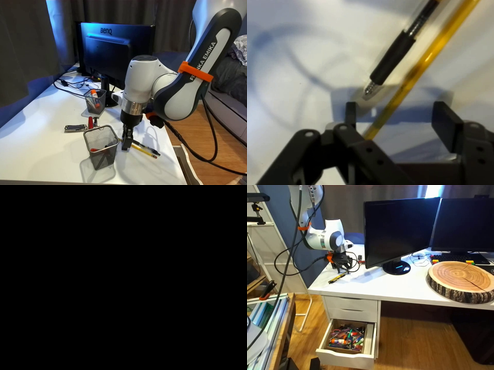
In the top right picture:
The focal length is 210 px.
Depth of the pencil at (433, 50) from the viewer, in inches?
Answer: 5.8
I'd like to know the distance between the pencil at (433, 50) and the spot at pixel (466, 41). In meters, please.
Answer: 0.023
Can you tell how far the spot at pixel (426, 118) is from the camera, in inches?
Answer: 7.0
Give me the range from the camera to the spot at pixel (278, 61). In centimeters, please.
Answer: 14.8
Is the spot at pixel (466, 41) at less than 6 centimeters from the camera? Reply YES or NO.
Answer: NO
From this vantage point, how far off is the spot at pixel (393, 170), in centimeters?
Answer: 8.2
